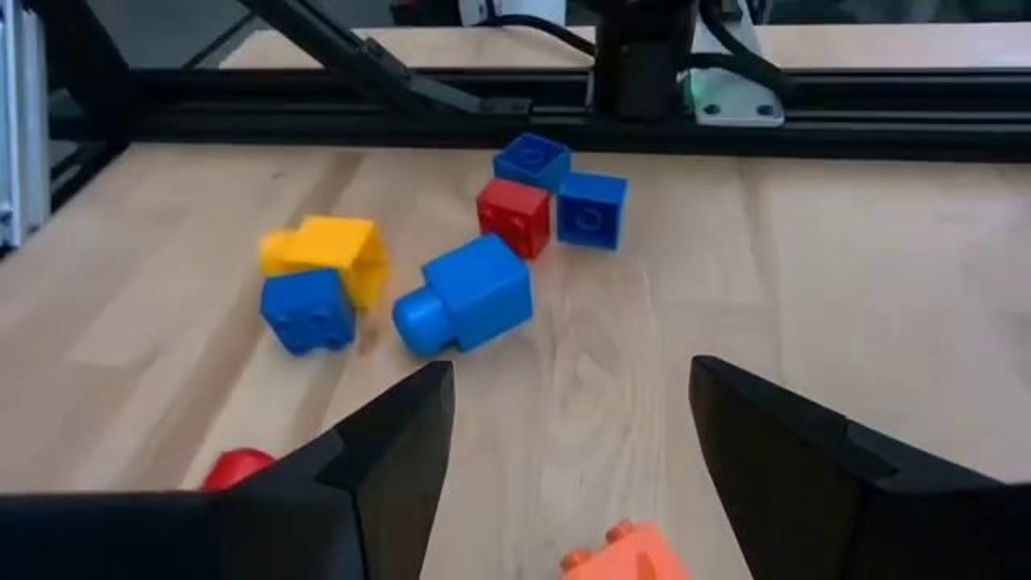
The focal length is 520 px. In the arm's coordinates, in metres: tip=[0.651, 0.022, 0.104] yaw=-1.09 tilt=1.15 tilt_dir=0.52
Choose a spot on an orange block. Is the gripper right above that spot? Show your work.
Orange block: pixel (633, 553)
Where the gripper would land: (573, 548)
Gap right in the image ≈ 0.016 m
Gap up in the image ≈ -0.013 m
Image right, in the arm's axes = (cos(yaw), sin(yaw)) = (cos(-1.09), sin(-1.09)) = (0.462, -0.887)
Image up, in the arm's axes = (-sin(yaw), cos(yaw)) = (0.887, 0.462)
Move = gap right × image right + gap up × image up = 0.016 × (0.462, -0.887) + (-0.013) × (0.887, 0.462) = (-0.004, -0.020) m
New position = tip + move = (0.651, 0.022) + (-0.004, -0.020) = (0.647, 0.002) m
Distance to move = √((-0.004)² + (-0.020)²) = 0.02040 m
Lined up (within 0.02 m)? 0.02040 ≥ 0.02, so no
